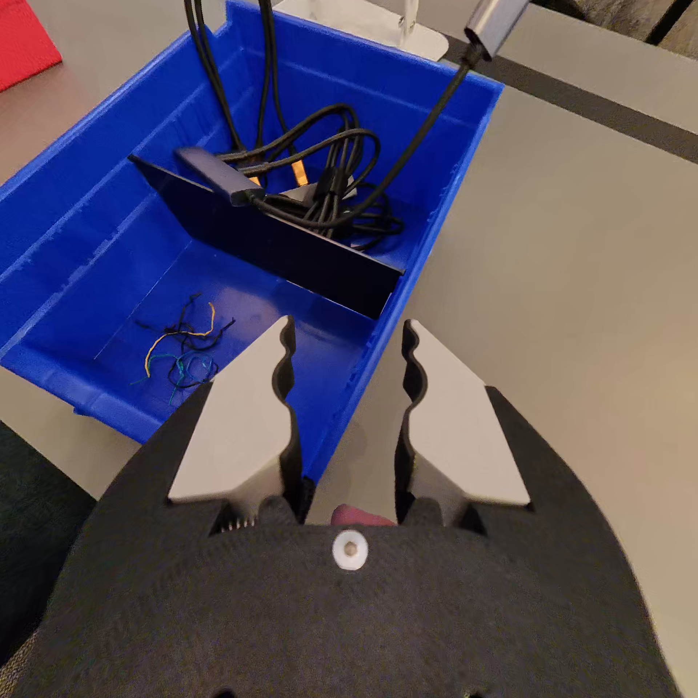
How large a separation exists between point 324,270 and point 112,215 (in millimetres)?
142

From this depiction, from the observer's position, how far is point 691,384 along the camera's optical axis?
0.762 feet

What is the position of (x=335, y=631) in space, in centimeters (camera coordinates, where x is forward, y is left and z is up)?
(4.1, 0.2, -4.0)

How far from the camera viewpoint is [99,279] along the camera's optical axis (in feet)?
0.648

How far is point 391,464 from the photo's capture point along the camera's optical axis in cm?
20.7

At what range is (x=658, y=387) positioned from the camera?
231mm

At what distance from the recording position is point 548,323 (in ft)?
0.813

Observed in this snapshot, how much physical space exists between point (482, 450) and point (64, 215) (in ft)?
0.794

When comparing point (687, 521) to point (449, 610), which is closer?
point (449, 610)

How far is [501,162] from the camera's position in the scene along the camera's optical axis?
30.9 cm

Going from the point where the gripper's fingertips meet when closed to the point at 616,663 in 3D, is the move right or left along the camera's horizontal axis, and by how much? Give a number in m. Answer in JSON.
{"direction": "right", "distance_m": 0.035}

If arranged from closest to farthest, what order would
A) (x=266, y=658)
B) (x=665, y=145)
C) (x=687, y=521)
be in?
(x=266, y=658) < (x=687, y=521) < (x=665, y=145)

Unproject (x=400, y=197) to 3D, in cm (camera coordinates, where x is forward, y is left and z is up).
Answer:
(27.6, -4.9, 14.3)

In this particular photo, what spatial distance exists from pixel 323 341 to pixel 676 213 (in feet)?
1.224

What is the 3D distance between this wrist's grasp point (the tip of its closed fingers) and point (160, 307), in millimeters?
174

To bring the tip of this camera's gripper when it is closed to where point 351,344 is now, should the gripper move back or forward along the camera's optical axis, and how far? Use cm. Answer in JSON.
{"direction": "forward", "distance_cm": 7.8}

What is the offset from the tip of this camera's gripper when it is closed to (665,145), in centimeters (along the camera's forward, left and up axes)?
(17.0, -34.8, 20.9)

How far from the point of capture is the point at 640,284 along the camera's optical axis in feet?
0.862

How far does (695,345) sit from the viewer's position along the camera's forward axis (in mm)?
244

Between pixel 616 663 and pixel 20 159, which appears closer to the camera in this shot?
pixel 616 663

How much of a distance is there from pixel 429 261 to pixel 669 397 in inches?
8.49

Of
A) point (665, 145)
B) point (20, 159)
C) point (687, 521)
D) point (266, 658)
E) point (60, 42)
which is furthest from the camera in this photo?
point (60, 42)

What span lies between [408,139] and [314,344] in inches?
7.02

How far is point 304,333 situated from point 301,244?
0.071m

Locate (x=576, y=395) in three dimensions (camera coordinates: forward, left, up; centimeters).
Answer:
(22.8, -17.6, -3.6)

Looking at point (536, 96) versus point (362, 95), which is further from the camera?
point (536, 96)

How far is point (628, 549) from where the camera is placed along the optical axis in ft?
0.635
